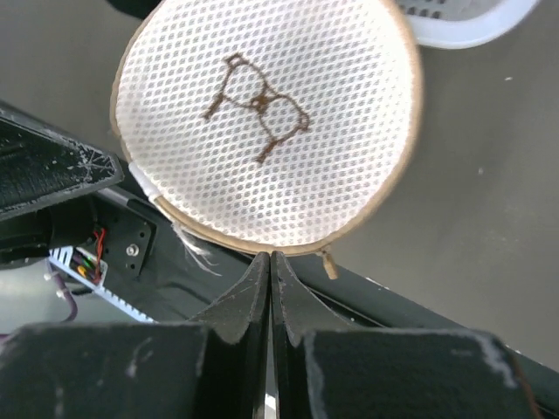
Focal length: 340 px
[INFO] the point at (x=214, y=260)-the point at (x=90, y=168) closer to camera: point at (x=90, y=168)
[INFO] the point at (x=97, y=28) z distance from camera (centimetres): 38.7
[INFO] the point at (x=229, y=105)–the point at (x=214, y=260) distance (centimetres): 21.2
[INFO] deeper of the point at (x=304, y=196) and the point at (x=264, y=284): point at (x=304, y=196)
